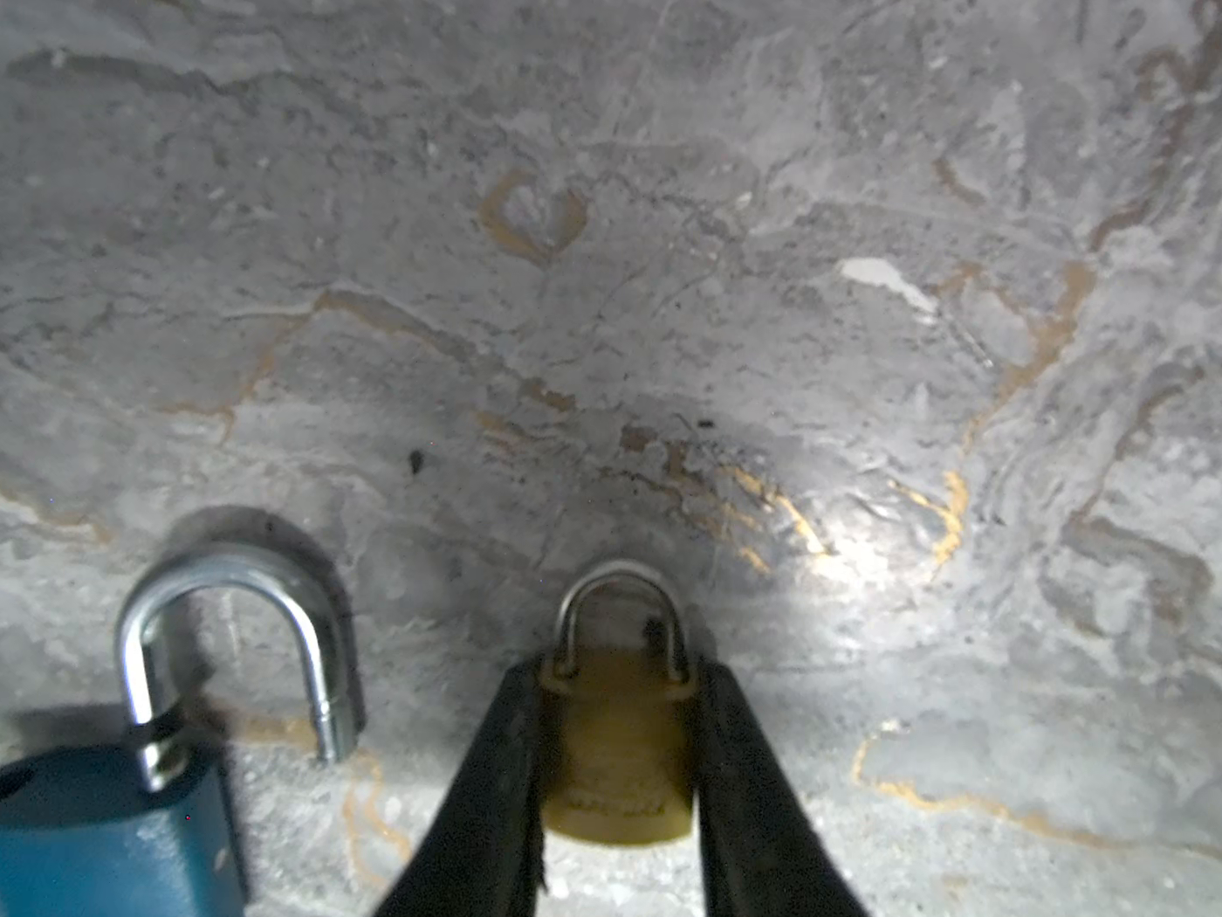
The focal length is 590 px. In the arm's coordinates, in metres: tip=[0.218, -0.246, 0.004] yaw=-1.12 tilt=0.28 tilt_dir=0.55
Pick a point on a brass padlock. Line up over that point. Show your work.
Brass padlock: pixel (616, 694)
Where the gripper would land: (618, 711)
Gap right in the picture ~ 0.000 m
Gap up in the picture ~ 0.008 m
Picture right, in the arm's axes = (cos(yaw), sin(yaw)) = (cos(-1.12), sin(-1.12)) = (0.436, -0.900)
Picture up, in the arm's axes = (-sin(yaw), cos(yaw)) = (0.900, 0.436)
Move = gap right * picture right + gap up * picture up = 0.000 * (0.436, -0.900) + 0.008 * (0.900, 0.436) = (0.007, 0.003) m
New position = tip + move = (0.218, -0.246) + (0.007, 0.003) = (0.225, -0.243) m
Length of the move = sqrt(0.007**2 + 0.003**2) = 0.008 m
Lined up to begin with (within 0.02 m)? 0.008 < 0.02, so yes
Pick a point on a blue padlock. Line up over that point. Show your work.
Blue padlock: pixel (92, 832)
Where the gripper would land: (618, 711)
Gap right in the picture ~ -0.078 m
Gap up in the picture ~ -0.012 m
Picture right, in the arm's axes = (cos(yaw), sin(yaw)) = (cos(-1.12), sin(-1.12)) = (0.436, -0.900)
Picture up, in the arm's axes = (-sin(yaw), cos(yaw)) = (0.900, 0.436)
Move = gap right * picture right + gap up * picture up = -0.078 * (0.436, -0.900) + (-0.012) * (0.900, 0.436) = (-0.045, 0.065) m
New position = tip + move = (0.218, -0.246) + (-0.045, 0.065) = (0.173, -0.181) m
Length of the move = sqrt((-0.045)**2 + 0.065**2) = 0.079 m
Lined up to begin with (within 0.02 m)? 0.079 >= 0.02, so no
